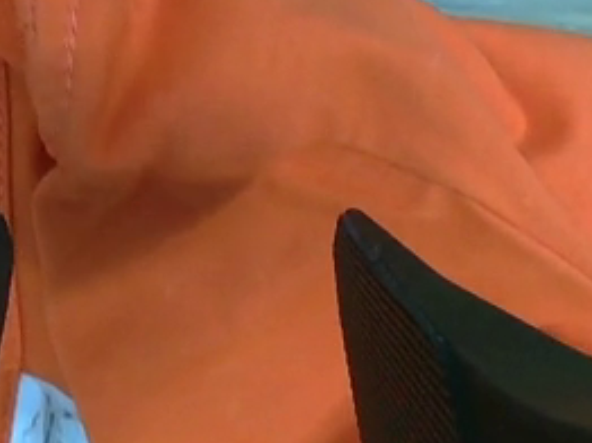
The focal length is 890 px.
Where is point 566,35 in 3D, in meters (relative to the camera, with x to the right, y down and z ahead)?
(0.061, -0.043, 0.205)

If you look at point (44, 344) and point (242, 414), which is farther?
point (242, 414)

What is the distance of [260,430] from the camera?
219mm

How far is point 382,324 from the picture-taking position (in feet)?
0.362

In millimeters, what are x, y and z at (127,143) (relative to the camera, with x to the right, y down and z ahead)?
(-30, -14, 158)

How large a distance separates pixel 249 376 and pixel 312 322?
2.0 centimetres

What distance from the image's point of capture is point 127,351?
0.194m

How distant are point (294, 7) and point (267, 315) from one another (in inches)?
2.80

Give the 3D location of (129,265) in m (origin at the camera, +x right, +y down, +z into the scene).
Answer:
(-0.035, 0.009, 0.184)

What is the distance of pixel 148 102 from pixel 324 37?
0.035 m

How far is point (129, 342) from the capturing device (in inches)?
7.59

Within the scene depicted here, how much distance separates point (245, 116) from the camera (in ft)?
0.534

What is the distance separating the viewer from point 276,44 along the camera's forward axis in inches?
6.35

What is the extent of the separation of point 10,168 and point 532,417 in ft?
0.443

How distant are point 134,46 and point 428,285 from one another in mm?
73

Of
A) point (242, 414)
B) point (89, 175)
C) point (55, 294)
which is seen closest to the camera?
point (89, 175)

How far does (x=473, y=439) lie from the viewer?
7.4 cm

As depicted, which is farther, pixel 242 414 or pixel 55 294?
pixel 242 414

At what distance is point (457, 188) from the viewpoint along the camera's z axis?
7.15 inches

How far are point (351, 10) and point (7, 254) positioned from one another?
0.079 meters

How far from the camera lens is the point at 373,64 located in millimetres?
169

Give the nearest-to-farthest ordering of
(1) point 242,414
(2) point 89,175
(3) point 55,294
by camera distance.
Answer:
(2) point 89,175
(3) point 55,294
(1) point 242,414
